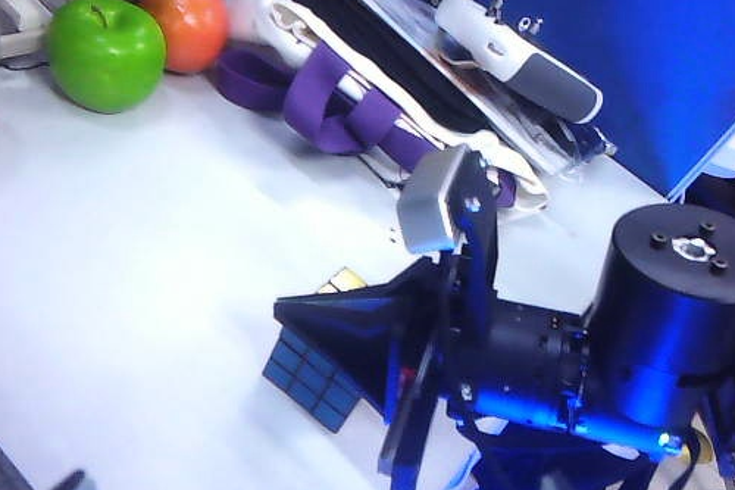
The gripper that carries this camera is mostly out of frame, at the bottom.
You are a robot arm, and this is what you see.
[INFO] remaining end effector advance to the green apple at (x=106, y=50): 38.9 cm
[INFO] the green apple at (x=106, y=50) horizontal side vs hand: left
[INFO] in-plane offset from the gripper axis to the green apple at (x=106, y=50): left: 18.2 cm, then down: 4.5 cm
